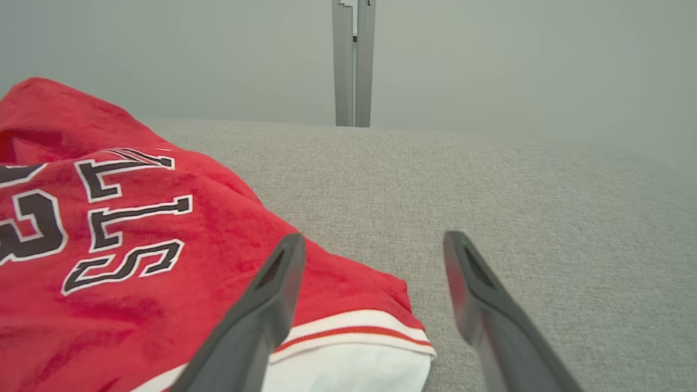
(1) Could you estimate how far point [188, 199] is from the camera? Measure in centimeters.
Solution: 22.7 cm
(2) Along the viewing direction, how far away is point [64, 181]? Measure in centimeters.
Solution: 22.1 cm
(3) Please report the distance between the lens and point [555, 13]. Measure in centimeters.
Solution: 59.5 cm
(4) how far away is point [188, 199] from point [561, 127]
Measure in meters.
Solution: 0.724 m
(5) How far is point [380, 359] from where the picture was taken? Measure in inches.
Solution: 6.1 in
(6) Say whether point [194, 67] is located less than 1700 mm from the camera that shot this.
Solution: Yep
